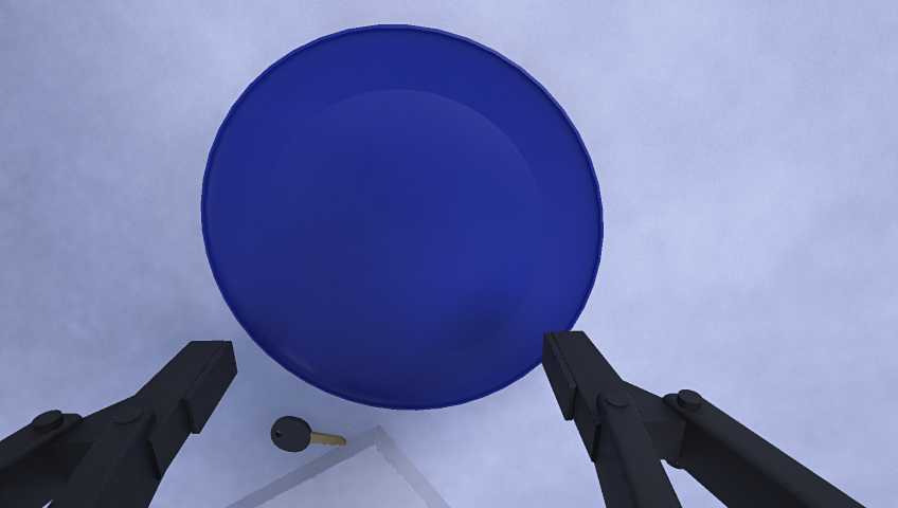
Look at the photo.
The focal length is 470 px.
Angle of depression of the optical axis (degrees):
70
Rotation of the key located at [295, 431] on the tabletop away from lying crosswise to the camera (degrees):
11
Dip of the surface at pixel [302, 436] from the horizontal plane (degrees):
0
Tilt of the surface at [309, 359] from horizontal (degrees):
21
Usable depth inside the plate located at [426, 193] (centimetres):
1.0
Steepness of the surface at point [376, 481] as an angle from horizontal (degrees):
0
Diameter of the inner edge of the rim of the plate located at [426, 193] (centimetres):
16.7
